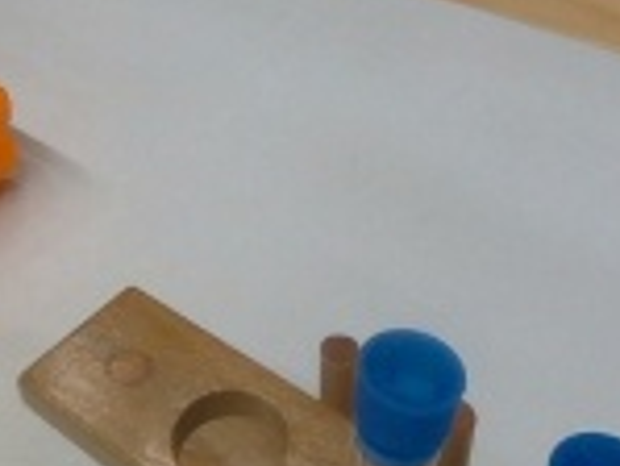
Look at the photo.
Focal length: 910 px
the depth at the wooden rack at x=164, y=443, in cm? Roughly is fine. About 18 cm.
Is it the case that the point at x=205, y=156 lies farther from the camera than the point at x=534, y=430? Yes.
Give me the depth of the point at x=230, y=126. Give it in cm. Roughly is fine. About 39 cm.
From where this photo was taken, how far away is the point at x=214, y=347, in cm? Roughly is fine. About 20 cm.
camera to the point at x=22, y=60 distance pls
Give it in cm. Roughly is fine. About 44 cm.
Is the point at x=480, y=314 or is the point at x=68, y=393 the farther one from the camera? The point at x=480, y=314.
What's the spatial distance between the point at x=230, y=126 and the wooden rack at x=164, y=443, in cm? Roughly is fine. About 23 cm.
